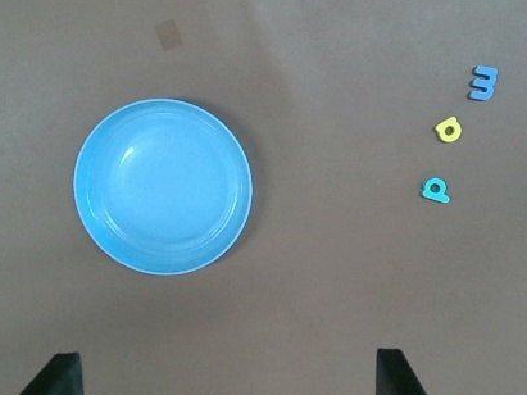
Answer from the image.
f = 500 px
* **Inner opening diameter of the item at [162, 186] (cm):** 18.6 centimetres
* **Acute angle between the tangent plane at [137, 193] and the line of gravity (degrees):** 88 deg
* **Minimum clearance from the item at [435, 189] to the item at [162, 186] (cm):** 19.2 centimetres
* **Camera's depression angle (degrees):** 79 deg
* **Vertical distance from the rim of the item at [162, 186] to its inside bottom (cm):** 1.9 centimetres
